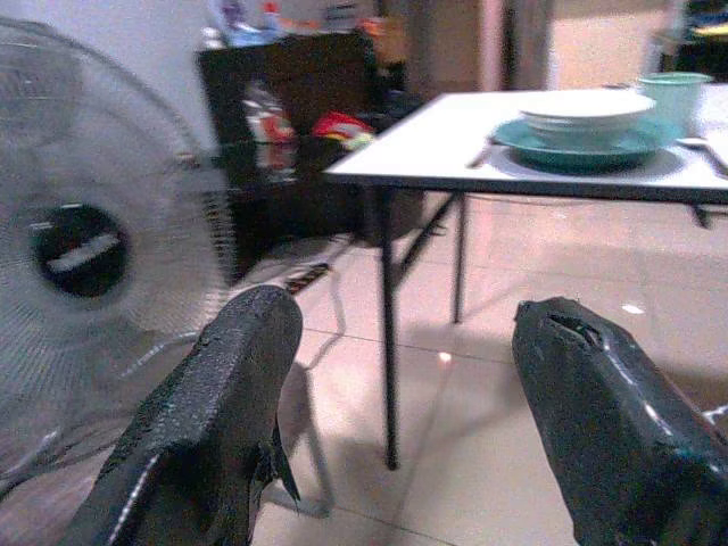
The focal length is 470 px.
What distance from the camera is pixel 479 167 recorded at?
2.029ft

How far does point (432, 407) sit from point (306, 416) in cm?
44.8

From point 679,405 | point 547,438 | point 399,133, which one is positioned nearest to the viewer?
point 679,405

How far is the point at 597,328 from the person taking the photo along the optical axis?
0.07 meters

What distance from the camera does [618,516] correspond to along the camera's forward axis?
0.209 feet

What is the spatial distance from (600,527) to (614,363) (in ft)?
0.08

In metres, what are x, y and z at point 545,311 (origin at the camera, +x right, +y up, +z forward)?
(0.034, -0.007, 0.088)

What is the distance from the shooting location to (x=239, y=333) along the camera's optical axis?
7.6cm

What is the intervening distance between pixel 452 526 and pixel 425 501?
6.8 centimetres

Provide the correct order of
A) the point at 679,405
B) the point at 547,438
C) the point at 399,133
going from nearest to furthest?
the point at 679,405 → the point at 547,438 → the point at 399,133

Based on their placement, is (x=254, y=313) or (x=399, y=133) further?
(x=399, y=133)

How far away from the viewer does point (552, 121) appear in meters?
0.56

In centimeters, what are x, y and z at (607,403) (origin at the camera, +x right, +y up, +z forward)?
(3.4, -1.9, 6.7)

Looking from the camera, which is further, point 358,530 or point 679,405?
point 358,530

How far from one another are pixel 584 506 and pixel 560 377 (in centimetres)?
2.0

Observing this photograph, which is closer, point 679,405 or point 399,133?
point 679,405

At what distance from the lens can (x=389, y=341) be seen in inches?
33.21

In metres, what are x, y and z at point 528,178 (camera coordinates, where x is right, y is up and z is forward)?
(0.192, 0.114, 0.557)

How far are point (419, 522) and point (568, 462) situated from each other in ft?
3.07

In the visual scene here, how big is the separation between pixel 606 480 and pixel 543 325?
0.03 metres

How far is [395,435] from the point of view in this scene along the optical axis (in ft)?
3.11

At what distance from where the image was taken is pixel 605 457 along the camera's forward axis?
6.6cm

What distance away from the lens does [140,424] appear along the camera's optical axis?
6.3cm
